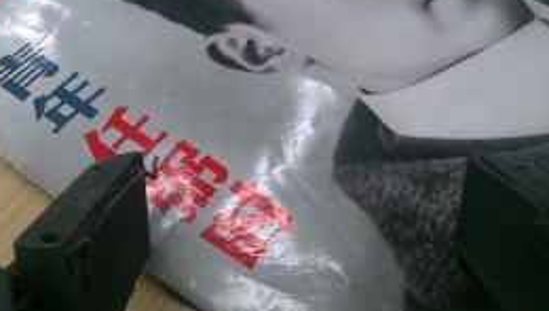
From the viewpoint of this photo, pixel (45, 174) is 4.4 inches away.
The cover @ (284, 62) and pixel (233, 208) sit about 1.8 inches from each other.
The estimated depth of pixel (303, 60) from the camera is 5.2 inches.
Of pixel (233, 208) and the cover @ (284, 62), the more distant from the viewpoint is the cover @ (284, 62).
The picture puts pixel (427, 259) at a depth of 4.1 inches.
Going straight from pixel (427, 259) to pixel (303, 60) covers 2.5 inches.
